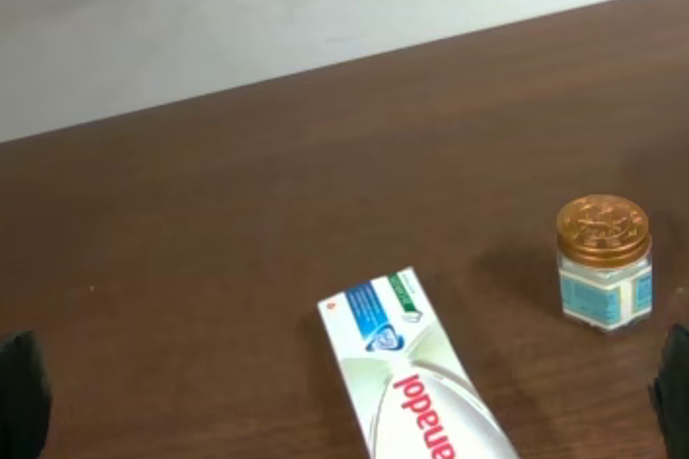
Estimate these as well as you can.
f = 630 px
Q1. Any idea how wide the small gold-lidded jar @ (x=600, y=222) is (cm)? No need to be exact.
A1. 4 centimetres

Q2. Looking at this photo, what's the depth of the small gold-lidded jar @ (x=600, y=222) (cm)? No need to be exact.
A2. 28 centimetres

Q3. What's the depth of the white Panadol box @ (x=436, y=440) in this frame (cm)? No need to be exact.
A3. 23 centimetres

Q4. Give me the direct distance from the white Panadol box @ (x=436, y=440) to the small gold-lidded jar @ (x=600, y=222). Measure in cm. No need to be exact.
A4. 12 centimetres

